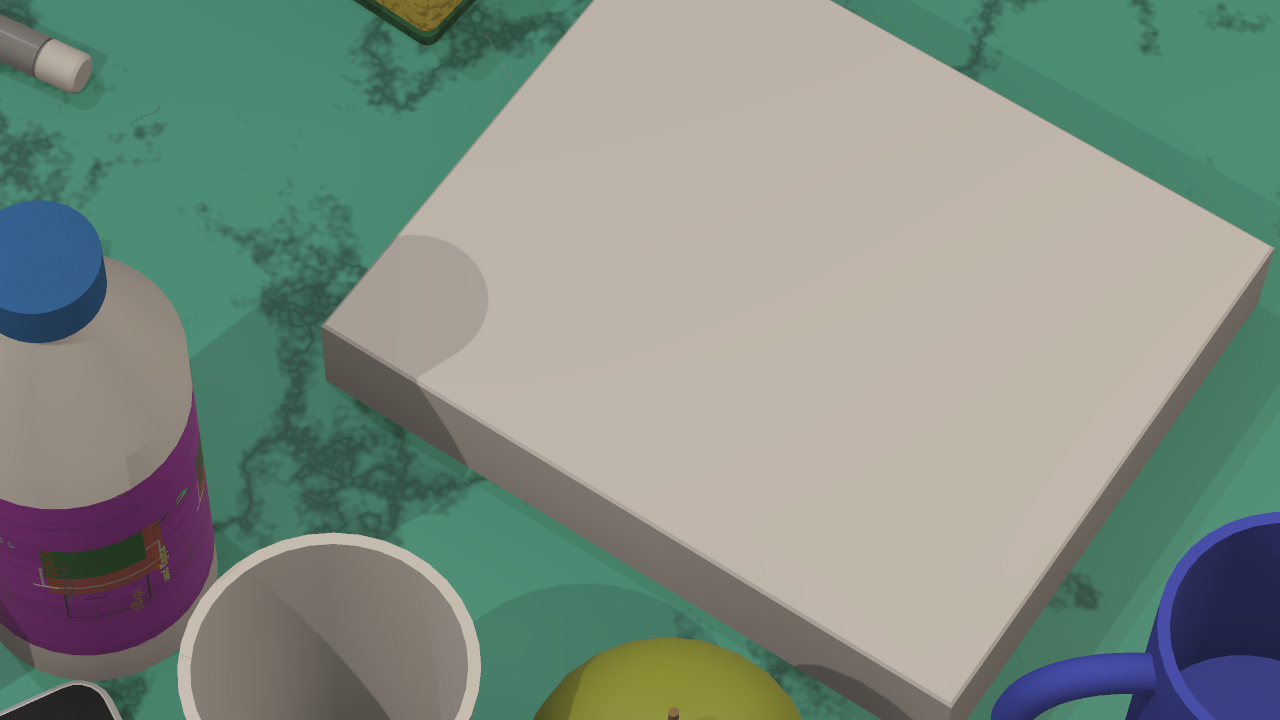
Input: Please estimate how far pixel (x=869, y=701) lies from the bottle @ (x=94, y=456).
Output: 21.5 centimeters
Input: Report the depth value at pixel (x=927, y=461).
Output: 105.2 centimeters
Input: what is distance of pixel (x=869, y=701) to the camera
Output: 104.3 centimeters
Input: What depth does the camera see the bottle @ (x=94, y=456) at?
Output: 95.4 centimeters
